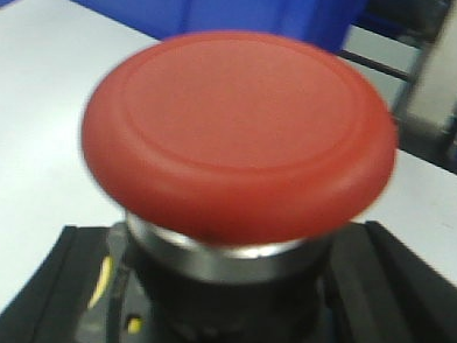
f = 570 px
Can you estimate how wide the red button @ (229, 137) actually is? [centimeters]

4.4cm.

